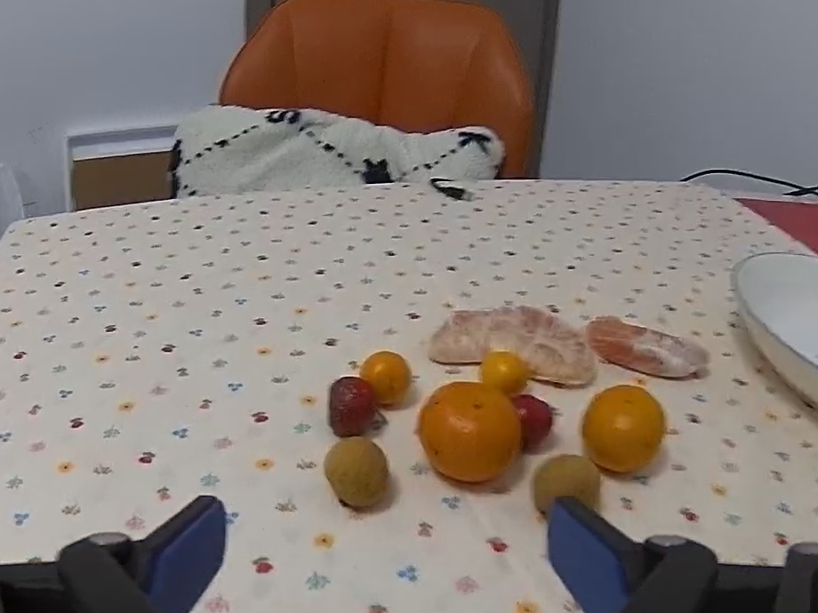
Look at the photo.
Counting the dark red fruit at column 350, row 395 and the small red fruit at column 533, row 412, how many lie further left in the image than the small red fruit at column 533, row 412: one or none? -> One
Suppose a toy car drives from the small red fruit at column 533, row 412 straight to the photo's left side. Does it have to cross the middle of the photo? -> Yes
